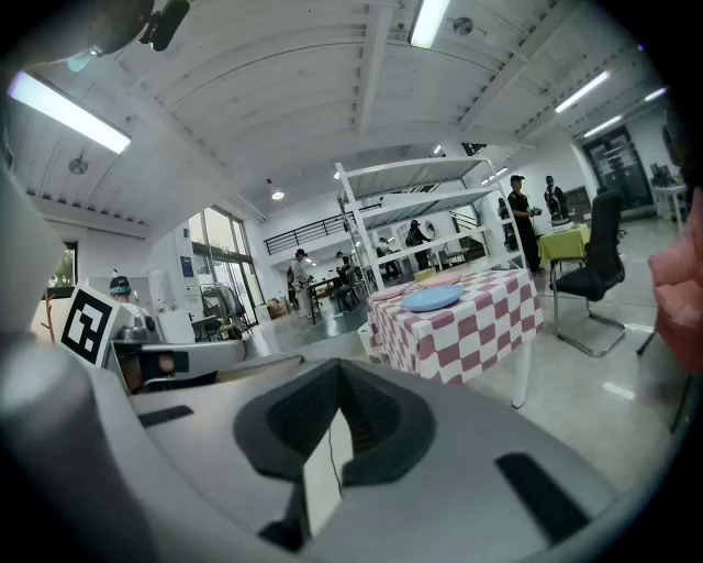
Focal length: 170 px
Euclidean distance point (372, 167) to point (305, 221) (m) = 5.6
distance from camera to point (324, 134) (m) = 1.8
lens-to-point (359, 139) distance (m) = 1.9
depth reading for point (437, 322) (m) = 0.5
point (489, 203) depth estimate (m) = 1.8
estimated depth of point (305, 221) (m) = 6.5
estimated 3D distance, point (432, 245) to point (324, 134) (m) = 2.0
